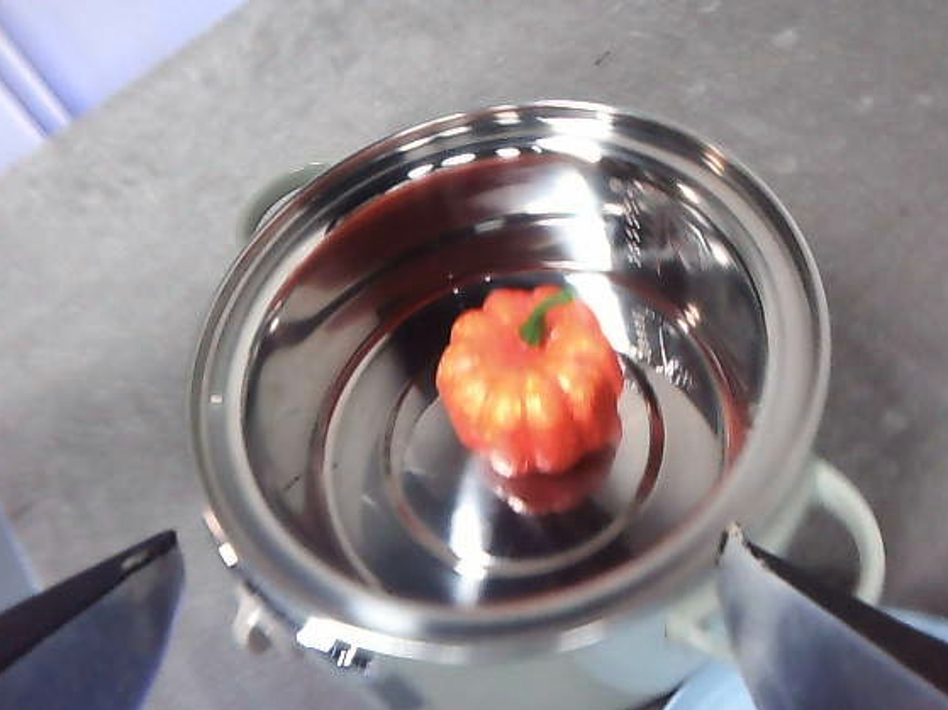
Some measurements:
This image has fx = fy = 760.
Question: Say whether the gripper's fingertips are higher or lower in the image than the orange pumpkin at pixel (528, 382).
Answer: The gripper's fingertips are lower in the image.

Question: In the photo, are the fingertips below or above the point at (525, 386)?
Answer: In the photo, the fingertips are below the point at (525, 386).

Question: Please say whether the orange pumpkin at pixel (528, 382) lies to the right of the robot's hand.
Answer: yes

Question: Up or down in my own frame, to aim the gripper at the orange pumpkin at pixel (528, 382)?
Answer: In gripper coordinates, the vertical direction toward the orange pumpkin at pixel (528, 382) is down.

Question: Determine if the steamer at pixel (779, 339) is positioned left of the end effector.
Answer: no

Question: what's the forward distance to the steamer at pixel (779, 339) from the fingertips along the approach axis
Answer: The axial distance from the jaws to the steamer at pixel (779, 339) is 13.6 centimeters.

